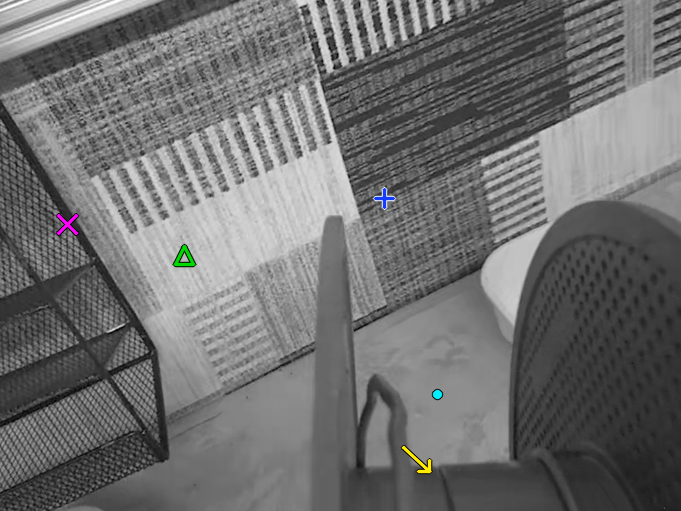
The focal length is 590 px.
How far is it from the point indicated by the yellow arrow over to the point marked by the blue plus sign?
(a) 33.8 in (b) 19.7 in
(b)
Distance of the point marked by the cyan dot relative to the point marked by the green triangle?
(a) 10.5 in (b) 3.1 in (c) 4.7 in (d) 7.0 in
(a)
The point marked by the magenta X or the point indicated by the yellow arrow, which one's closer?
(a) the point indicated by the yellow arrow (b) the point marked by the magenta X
(a)
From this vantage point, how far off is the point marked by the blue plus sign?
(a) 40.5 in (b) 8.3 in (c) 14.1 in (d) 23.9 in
(d)
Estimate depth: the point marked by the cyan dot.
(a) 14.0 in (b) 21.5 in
(b)
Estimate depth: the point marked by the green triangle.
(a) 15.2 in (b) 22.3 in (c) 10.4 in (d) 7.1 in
(b)
